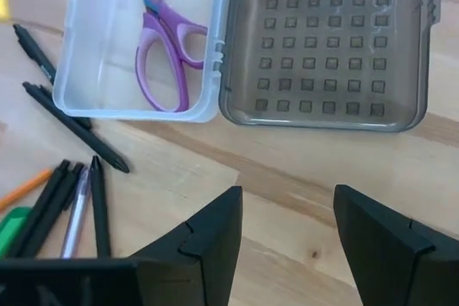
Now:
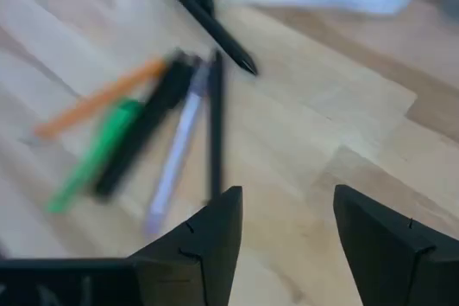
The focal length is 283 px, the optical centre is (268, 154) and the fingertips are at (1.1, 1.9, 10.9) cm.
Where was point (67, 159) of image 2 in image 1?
out of view
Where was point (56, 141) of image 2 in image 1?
out of view
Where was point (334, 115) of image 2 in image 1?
[188, 194]
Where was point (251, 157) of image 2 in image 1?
[132, 237]
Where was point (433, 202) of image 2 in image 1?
[261, 244]
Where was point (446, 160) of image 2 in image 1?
[263, 213]
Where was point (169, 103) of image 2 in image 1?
[60, 205]
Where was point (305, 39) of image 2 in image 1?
[162, 141]
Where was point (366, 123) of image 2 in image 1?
[210, 196]
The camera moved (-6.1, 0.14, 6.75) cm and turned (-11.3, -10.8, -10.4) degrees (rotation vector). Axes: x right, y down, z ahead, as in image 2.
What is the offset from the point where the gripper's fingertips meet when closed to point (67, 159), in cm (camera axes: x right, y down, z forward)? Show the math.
Same point in image 1: out of view, so can't triangulate
Depth ≈ 25.7 cm
Right of the camera ≈ -18.5 cm
Down from the camera ≈ 0.4 cm
Offset = (right, down, depth) - fingertips = (-18.5, 0.4, 25.7) - (1.1, 1.9, 10.9) = (-19.6, -1.5, 14.8) cm
Between the fingers? no
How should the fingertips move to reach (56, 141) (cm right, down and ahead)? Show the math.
Same point in image 1: out of view, so can't triangulate
Depth ≈ 26.3 cm
Right of the camera ≈ -20.0 cm
Down from the camera ≈ -1.3 cm
Offset = (right, down, depth) - fingertips = (-20.0, -1.3, 26.3) - (1.1, 1.9, 10.9) = (-21.1, -3.2, 15.4) cm
Between the fingers? no
